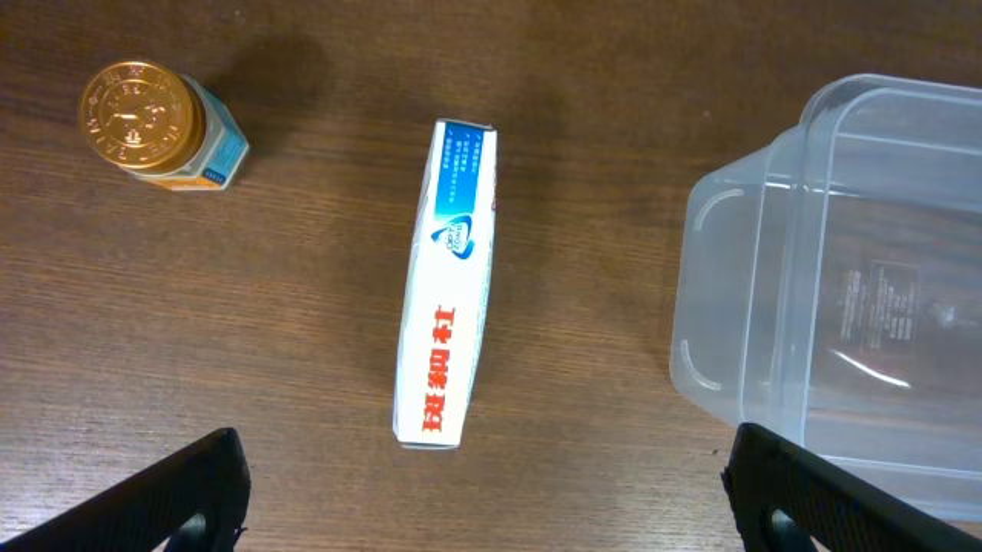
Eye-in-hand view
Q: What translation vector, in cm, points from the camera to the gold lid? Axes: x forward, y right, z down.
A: [17.3, -12.3, -5.8]
